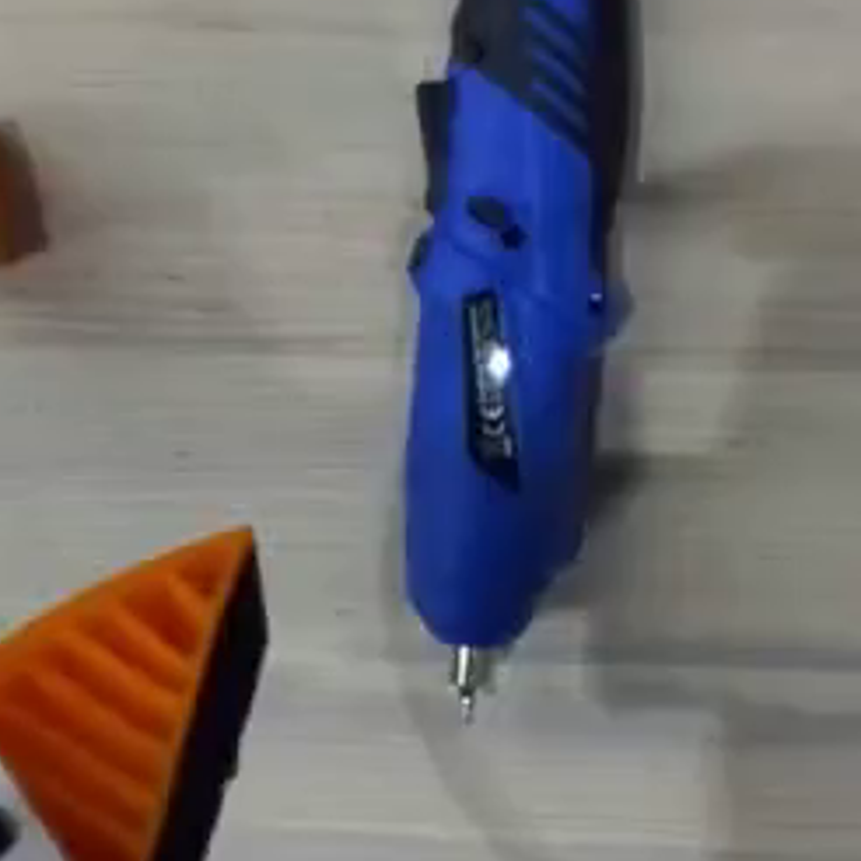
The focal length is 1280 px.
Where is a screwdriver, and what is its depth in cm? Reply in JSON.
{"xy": [516, 239], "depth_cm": 32.7}
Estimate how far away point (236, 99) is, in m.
0.363
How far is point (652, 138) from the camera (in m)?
0.359
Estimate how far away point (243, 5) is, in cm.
35.9
